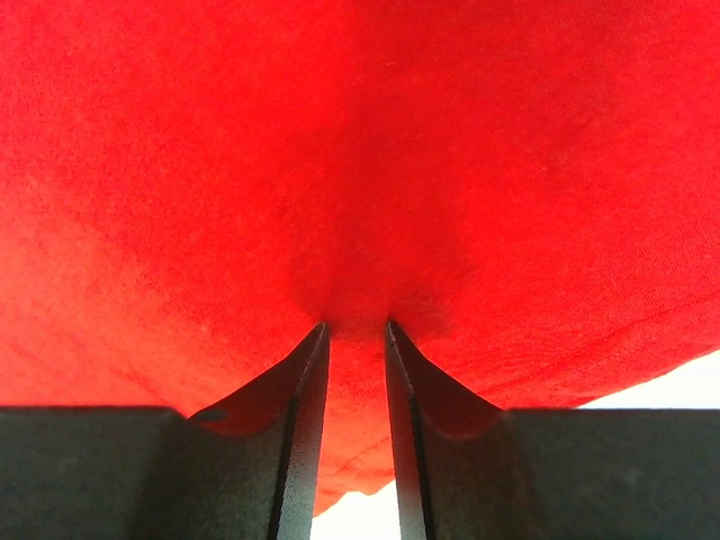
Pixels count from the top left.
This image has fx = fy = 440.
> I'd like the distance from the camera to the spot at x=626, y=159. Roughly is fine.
about 11 cm
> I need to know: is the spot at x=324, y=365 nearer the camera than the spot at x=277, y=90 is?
no
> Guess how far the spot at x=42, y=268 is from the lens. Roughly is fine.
about 15 cm
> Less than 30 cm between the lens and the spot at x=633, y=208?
yes
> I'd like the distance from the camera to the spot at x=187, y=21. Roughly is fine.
about 10 cm
